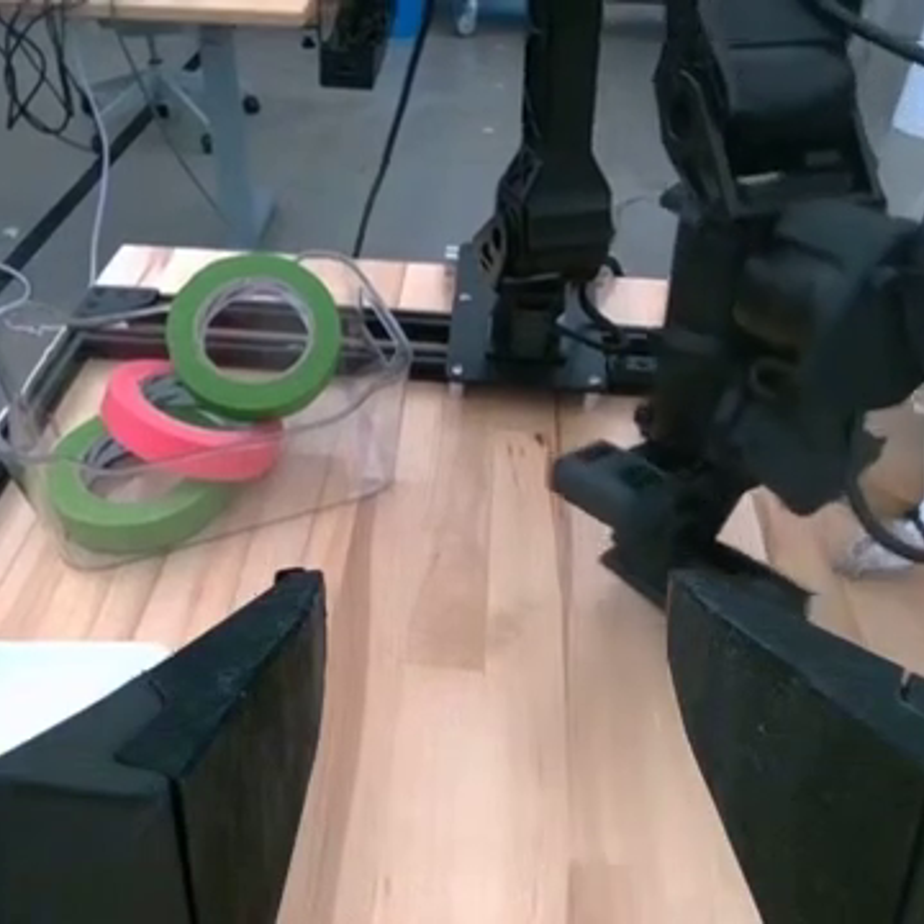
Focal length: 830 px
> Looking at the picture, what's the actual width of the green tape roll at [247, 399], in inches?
Best guess: 4.6 inches.
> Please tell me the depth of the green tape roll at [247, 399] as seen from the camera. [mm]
Somewhere near 566 millimeters.
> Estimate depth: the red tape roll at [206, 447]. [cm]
Approximately 52.7 centimeters.
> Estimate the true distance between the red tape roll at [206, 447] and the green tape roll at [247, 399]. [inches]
I'd say 2.2 inches.
